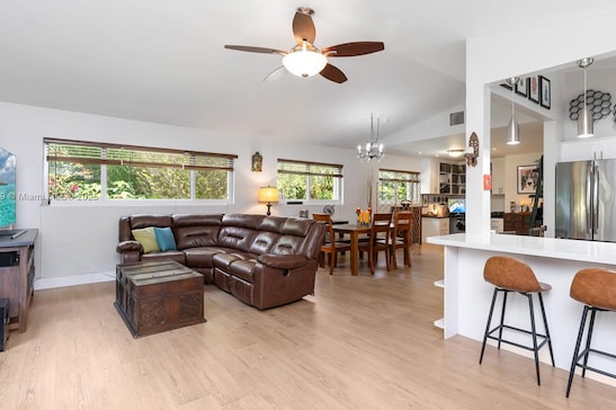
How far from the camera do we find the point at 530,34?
9.61ft

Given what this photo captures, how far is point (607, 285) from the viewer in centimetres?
199

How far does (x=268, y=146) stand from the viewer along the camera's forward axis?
680 centimetres

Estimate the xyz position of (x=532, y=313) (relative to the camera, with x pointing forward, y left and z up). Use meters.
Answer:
(2.38, -1.56, -0.75)

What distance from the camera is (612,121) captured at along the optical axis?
15.2 feet

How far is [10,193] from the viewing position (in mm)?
3815

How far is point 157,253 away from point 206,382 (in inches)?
111

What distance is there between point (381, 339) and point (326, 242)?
3104 millimetres

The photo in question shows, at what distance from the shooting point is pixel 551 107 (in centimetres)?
463

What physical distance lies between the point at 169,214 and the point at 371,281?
10.8ft

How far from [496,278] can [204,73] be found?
12.8ft

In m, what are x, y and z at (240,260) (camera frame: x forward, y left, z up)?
(4.16, 0.81, -0.66)

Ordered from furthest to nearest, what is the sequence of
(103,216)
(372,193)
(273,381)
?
1. (372,193)
2. (103,216)
3. (273,381)

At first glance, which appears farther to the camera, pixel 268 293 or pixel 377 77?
pixel 377 77

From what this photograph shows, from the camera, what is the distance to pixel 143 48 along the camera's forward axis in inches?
144

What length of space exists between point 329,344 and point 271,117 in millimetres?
4048

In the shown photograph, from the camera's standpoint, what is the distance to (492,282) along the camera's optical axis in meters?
2.57

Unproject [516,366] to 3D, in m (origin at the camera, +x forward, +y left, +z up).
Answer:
(2.54, -1.54, -1.19)

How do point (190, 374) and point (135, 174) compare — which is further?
point (135, 174)

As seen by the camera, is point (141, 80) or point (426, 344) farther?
point (141, 80)

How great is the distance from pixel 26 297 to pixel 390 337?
330 cm

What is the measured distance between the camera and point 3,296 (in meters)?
3.11

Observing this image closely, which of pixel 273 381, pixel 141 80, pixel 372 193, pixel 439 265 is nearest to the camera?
pixel 273 381
